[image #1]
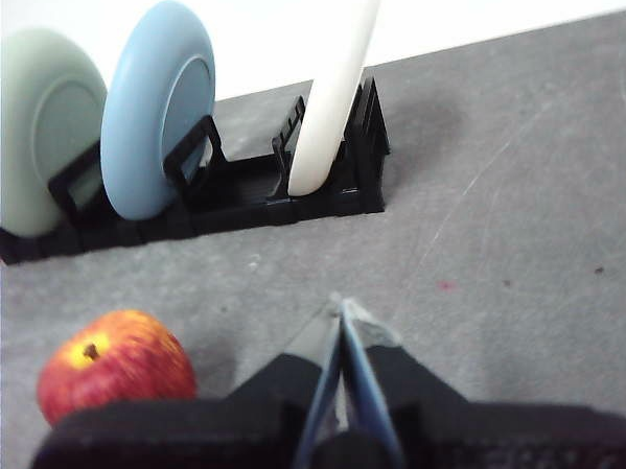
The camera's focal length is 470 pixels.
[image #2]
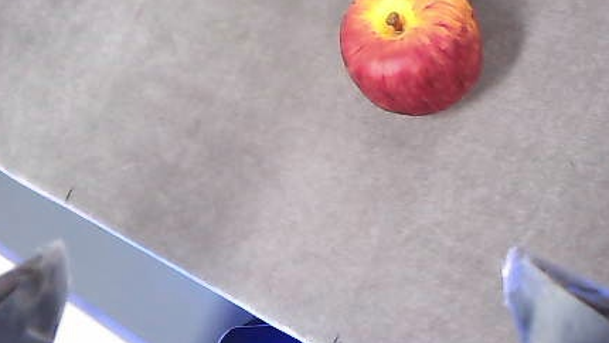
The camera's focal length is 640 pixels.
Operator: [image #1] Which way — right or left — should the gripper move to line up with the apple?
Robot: left
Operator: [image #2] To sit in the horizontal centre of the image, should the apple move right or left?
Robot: left
